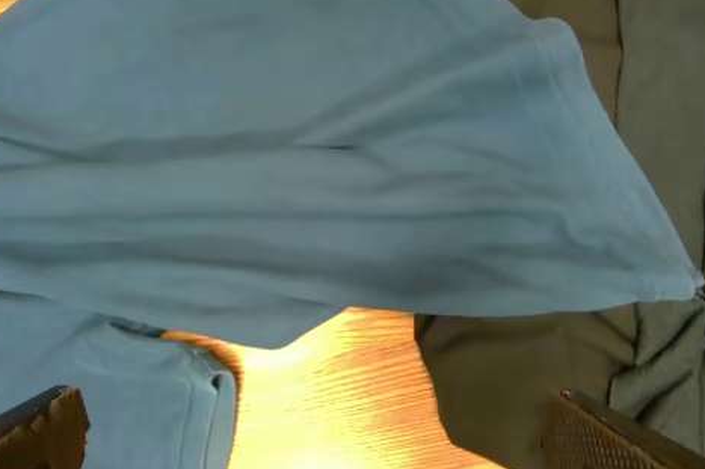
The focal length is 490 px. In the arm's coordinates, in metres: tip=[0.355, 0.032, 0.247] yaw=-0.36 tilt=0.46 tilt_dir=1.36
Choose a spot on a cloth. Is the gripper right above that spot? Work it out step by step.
Cloth: pixel (704, 385)
Spot straight below the gripper: (340, 295)
Error right in the image ~ 0.222 m
Error up in the image ~ -0.050 m
Image right, in the arm's axes = (cos(yaw), sin(yaw)) = (cos(-0.36), sin(-0.36)) = (0.936, -0.352)
Image up, in the arm's axes = (-sin(yaw), cos(yaw)) = (0.352, 0.936)
Move = error right * image right + error up * image up = 0.222 * (0.936, -0.352) + (-0.050) * (0.352, 0.936) = (0.190, -0.125) m
Target = tip + move = (0.355, 0.032) + (0.190, -0.125) = (0.545, -0.093) m
Distance to move = sqrt(0.190**2 + (-0.125)**2) = 0.227 m
Lined up (within 0.02 m)? 0.227 >= 0.02, so no
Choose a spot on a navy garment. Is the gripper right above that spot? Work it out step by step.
Navy garment: pixel (221, 151)
Spot straight below the gripper: (340, 295)
Error right in the image ~ -0.087 m
Error up in the image ~ 0.102 m
Image right, in the arm's axes = (cos(yaw), sin(yaw)) = (cos(-0.36), sin(-0.36)) = (0.936, -0.352)
Image up, in the arm's axes = (-sin(yaw), cos(yaw)) = (0.352, 0.936)
Move = error right * image right + error up * image up = -0.087 * (0.936, -0.352) + 0.102 * (0.352, 0.936) = (-0.046, 0.126) m
Target = tip + move = (0.355, 0.032) + (-0.046, 0.126) = (0.309, 0.158) m
Distance to move = sqrt((-0.046)**2 + 0.126**2) = 0.134 m
Lined up (within 0.02 m)? 0.134 >= 0.02, so no
